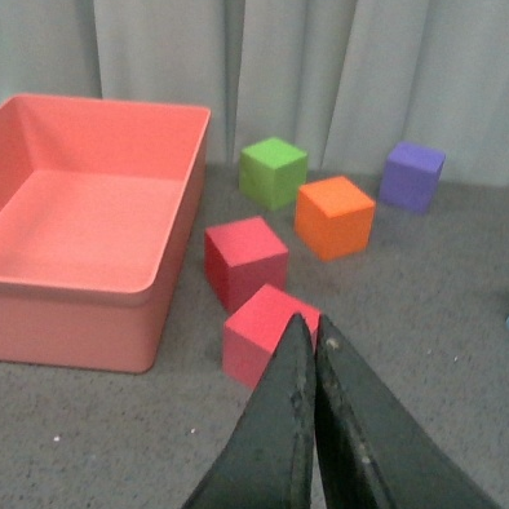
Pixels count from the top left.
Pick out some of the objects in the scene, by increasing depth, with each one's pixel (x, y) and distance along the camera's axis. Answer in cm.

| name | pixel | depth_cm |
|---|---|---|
| red cube | [252, 335] | 38.5 |
| red cube | [240, 257] | 45.7 |
| orange cube | [333, 216] | 52.0 |
| green cube | [271, 171] | 59.9 |
| purple cube | [411, 176] | 62.4 |

